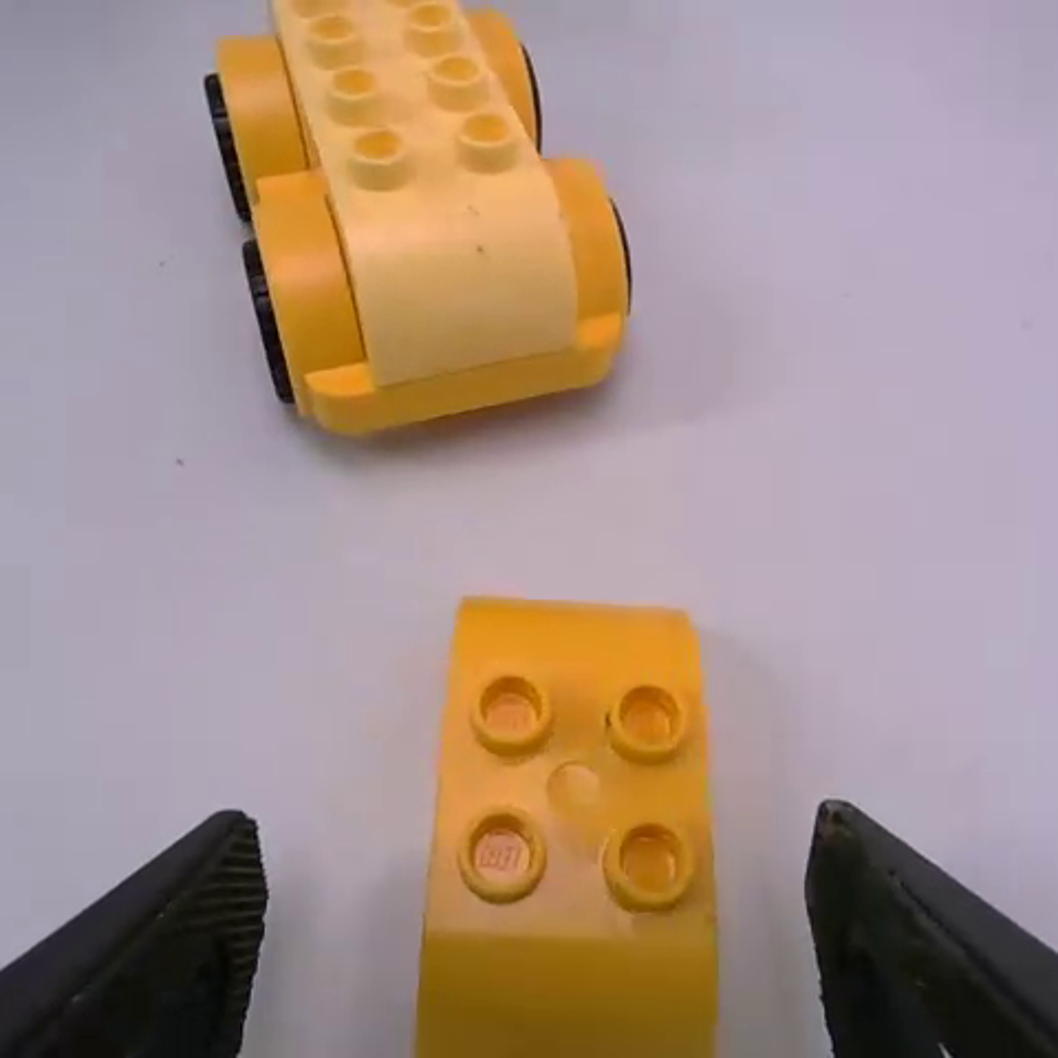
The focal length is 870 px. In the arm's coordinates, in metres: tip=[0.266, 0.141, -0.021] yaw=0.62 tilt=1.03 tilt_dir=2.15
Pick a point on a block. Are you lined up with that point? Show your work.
Block: at (571, 772)
Spot straight below the gripper: (533, 856)
Gap right in the picture ≈ 0.005 m
Gap up in the picture ≈ 0.009 m
Picture right, in the arm's axes = (cos(yaw), sin(yaw)) = (cos(0.62), sin(0.62)) = (0.814, 0.581)
Picture up, in the arm's axes = (-sin(yaw), cos(yaw)) = (-0.581, 0.814)
Move = gap right · picture right + gap up · picture up = 0.005 · (0.814, 0.581) + 0.009 · (-0.581, 0.814) = (-0.001, 0.010) m
New position = tip + move = (0.266, 0.141) + (-0.001, 0.010) = (0.265, 0.151) m
Length of the move = √((-0.001)² + 0.010²) = 0.010 m
Lined up (within 0.02 m)? 0.010 < 0.02, so yes
